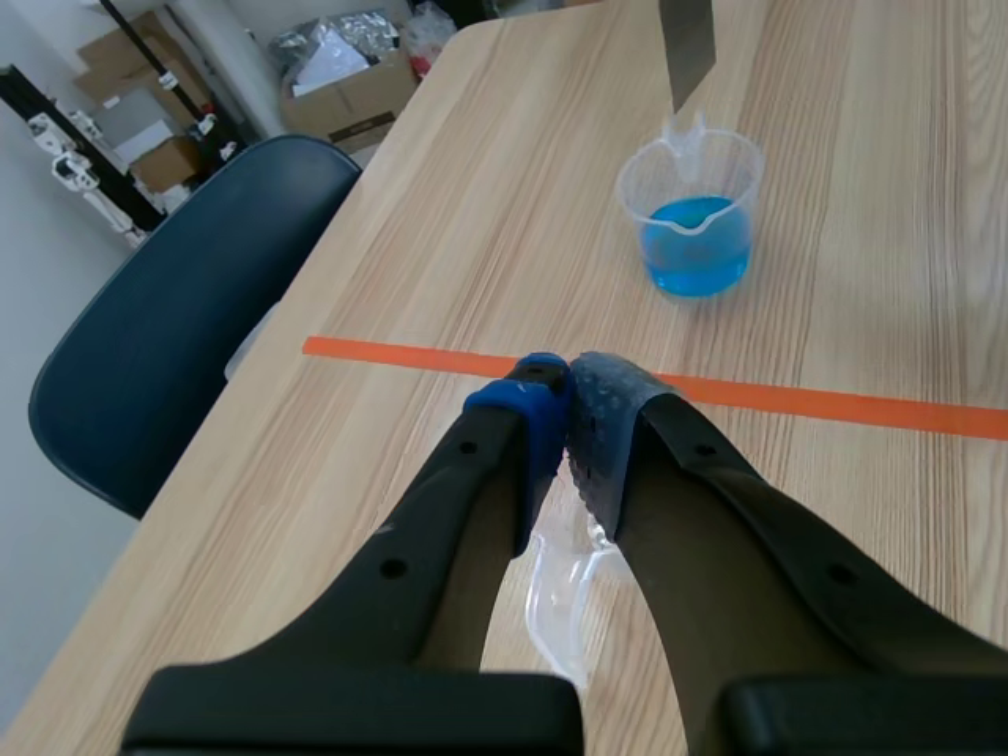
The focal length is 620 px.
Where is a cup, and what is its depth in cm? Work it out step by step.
Position in the image: (687, 189)
Edge pixels: (673, 132), (732, 283)
Size in the image = √((732 − 673)² + (283 − 132)²) = 162 px
Physical size ≈ 11.4 cm
Depth = focal length × physical size / size in the image = 620 × 11.4 / 162 = 43.6 cm
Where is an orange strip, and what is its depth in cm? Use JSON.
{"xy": [807, 402], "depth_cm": 38.5}
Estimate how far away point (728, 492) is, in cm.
7.9
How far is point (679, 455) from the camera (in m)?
0.088
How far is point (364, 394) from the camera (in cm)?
51.1
